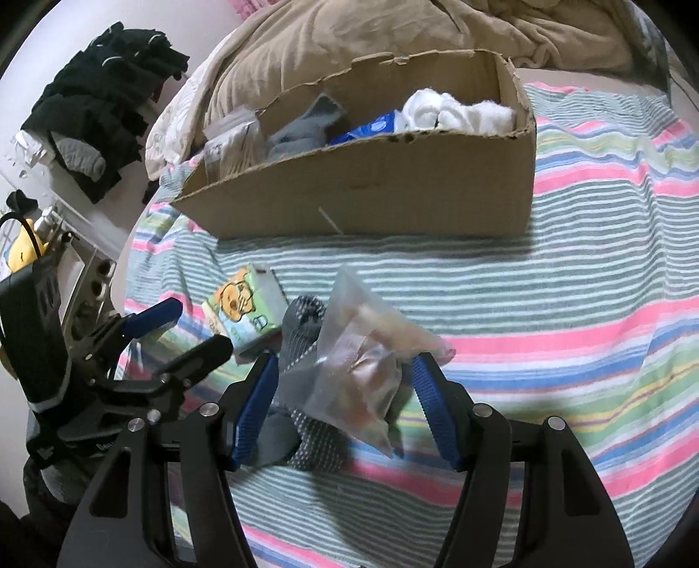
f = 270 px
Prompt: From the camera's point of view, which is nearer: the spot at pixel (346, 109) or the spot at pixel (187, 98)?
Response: The spot at pixel (346, 109) is closest.

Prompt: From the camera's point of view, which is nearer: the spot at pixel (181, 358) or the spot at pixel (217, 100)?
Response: The spot at pixel (181, 358) is closest.

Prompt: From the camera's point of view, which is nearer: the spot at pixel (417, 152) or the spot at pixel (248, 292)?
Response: The spot at pixel (417, 152) is closest.

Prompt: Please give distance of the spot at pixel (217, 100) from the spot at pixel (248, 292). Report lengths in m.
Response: It's about 0.555 meters.

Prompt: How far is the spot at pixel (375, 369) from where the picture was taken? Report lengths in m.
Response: Roughly 0.121 meters.

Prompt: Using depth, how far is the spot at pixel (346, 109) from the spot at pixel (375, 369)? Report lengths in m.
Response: Roughly 0.202 meters in a straight line.

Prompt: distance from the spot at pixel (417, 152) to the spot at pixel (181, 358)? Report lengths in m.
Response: Around 0.153 meters.

